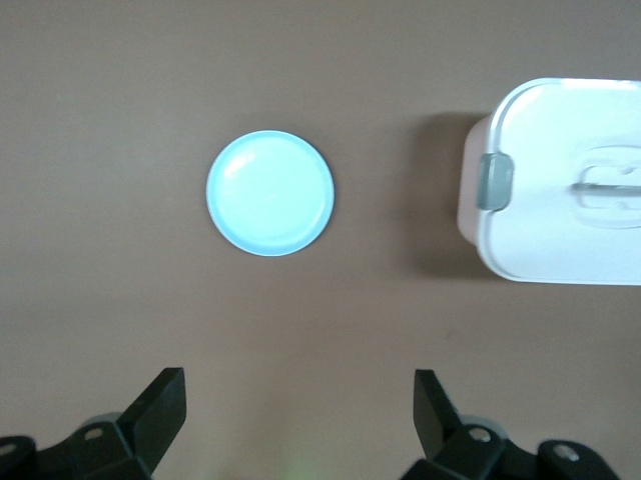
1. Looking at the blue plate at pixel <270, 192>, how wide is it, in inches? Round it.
~7 in
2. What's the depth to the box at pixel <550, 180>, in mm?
~450 mm
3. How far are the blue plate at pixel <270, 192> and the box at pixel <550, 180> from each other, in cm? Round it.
~37 cm
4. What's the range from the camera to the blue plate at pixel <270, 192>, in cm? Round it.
~59 cm
